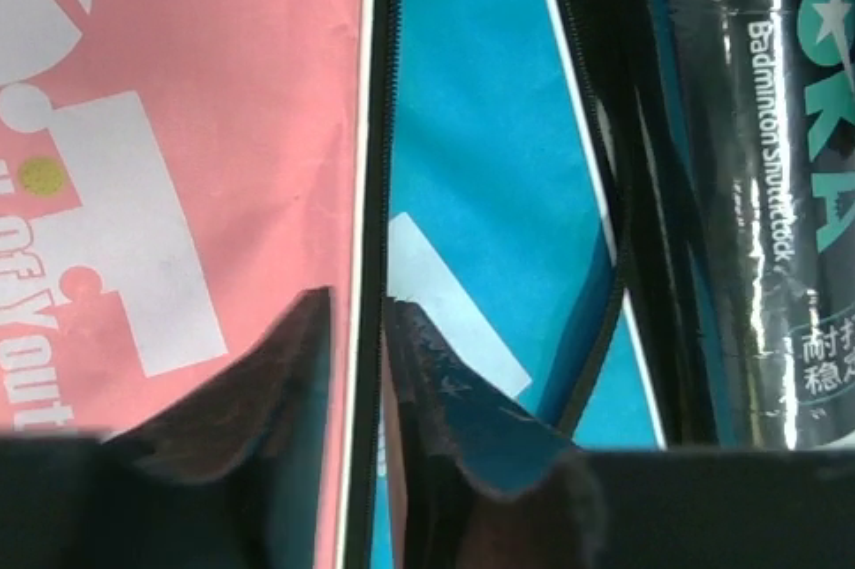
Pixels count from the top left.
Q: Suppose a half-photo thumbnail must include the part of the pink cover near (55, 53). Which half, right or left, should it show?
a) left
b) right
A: a) left
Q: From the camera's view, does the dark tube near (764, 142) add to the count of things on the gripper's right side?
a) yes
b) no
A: a) yes
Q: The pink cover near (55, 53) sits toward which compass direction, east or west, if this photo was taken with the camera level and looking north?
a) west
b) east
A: a) west
